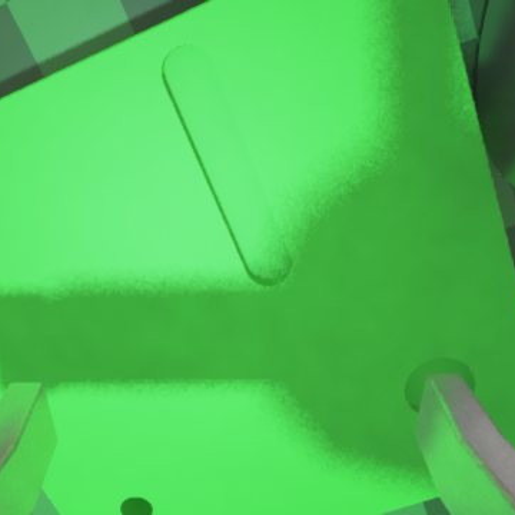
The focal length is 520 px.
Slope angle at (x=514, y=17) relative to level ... 90°
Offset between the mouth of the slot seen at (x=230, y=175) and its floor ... 0.3 centimeters
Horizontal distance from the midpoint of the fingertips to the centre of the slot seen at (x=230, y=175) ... 5.6 centimeters
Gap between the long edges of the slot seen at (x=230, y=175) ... 1.3 centimeters
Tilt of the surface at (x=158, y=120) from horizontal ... 0°
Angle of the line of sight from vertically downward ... 21°
